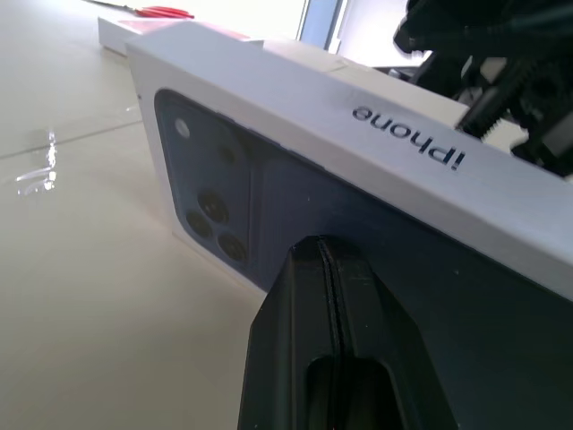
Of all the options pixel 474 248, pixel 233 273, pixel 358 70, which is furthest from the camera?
pixel 358 70

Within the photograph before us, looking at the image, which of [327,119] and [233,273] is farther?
[233,273]

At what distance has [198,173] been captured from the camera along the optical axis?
0.387 feet

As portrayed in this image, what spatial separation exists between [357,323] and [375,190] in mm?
33

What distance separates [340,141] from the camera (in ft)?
0.263

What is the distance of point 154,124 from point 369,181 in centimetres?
7.5

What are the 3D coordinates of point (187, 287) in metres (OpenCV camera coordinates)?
(-0.041, 0.029, 0.143)

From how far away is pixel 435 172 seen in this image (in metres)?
0.076

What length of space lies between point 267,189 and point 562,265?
0.070m

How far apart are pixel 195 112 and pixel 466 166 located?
7.2 centimetres

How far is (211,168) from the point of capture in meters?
0.112

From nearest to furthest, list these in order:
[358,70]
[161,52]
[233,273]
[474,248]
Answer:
[474,248] → [161,52] → [233,273] → [358,70]

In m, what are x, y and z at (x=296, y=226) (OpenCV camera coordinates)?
(0.003, 0.003, 0.103)

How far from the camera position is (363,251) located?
92 millimetres

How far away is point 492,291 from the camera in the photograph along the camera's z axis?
0.076m

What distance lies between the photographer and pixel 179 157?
0.387 ft

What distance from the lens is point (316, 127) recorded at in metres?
0.083

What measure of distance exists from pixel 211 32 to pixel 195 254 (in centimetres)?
9.2

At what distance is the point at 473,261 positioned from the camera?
0.246 feet

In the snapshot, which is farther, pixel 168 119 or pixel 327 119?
pixel 168 119

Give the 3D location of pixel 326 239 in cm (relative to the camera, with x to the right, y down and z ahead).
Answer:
(1.0, 0.6, 8.9)

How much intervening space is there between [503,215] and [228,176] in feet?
0.242

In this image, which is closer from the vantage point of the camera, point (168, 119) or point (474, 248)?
point (474, 248)
